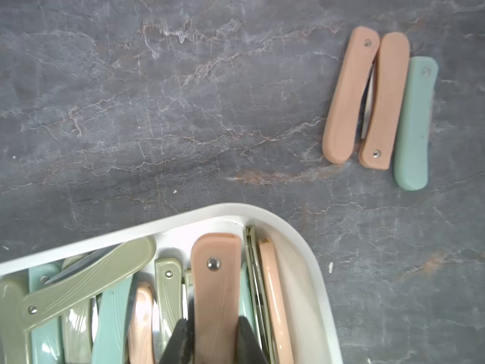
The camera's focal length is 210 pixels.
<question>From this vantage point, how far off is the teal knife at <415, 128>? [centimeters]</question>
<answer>16</answer>
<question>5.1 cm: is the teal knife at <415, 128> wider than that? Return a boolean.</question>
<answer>false</answer>
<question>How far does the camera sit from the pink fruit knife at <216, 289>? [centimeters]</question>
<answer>8</answer>
